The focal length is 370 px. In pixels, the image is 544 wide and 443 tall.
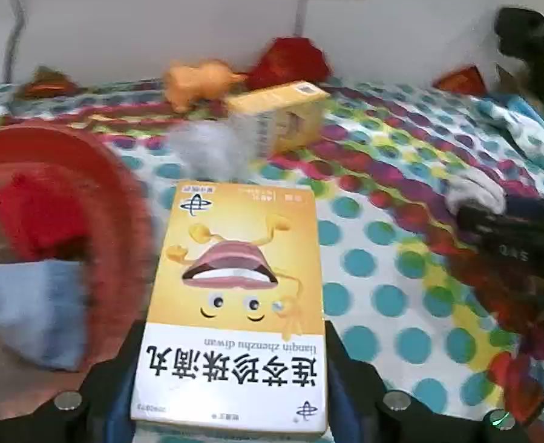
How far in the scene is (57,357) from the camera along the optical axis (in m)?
0.158

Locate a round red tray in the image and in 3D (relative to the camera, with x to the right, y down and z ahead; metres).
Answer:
(111, 180), at (-0.112, -0.029, 0.242)

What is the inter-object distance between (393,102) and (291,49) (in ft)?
0.460

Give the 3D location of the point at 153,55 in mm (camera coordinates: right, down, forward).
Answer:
(-138, -200, 398)

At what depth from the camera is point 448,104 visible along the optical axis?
0.440 metres

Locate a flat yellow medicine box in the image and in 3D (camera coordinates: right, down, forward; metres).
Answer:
[238, 271], at (-0.010, 0.015, 0.107)

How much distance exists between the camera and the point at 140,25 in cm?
36.9

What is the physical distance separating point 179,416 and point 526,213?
303 millimetres

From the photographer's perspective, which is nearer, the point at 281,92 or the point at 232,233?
the point at 232,233

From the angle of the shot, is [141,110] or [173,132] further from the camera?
[141,110]

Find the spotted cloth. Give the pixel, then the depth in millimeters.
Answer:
(389, 296), 225 millimeters

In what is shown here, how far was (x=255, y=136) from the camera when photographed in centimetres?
29.0

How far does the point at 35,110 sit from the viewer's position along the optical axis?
35.3 centimetres

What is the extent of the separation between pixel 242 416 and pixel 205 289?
0.037 metres

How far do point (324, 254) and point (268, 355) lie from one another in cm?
15.8

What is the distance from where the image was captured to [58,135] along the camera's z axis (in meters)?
0.266

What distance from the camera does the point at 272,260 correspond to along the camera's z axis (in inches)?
4.35

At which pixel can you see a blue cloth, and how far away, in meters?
(26, 302), 0.150 meters

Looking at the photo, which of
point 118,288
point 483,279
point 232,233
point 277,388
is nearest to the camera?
point 277,388

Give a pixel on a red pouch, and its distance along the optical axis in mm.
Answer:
[36,217], 186 mm

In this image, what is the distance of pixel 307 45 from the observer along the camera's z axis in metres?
0.389

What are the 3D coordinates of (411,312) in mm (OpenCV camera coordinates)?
(88, 56, 217)
